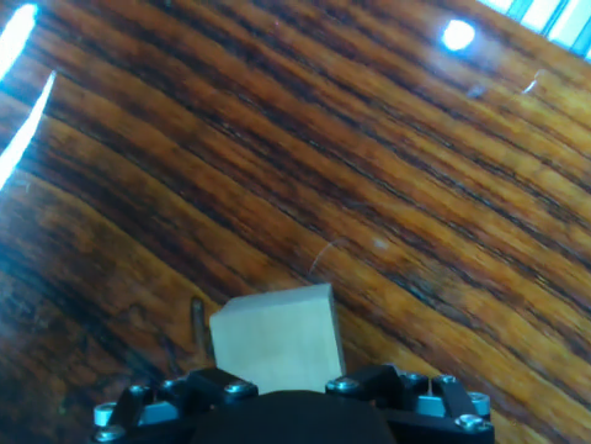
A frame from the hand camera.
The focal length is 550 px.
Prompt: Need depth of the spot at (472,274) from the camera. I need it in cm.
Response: 30.4 cm

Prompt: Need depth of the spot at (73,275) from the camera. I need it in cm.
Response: 32.8 cm

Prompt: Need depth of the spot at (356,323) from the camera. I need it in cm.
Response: 31.1 cm

